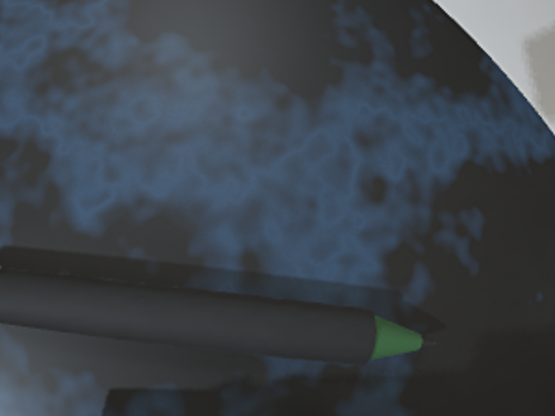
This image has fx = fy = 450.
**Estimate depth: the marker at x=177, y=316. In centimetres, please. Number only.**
10.1

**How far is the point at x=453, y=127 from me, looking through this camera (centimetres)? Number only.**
14.4

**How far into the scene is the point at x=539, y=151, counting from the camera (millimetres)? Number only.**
151

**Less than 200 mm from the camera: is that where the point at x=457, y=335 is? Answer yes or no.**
yes

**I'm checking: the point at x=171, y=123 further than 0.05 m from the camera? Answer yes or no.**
yes

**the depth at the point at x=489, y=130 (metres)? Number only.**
0.147

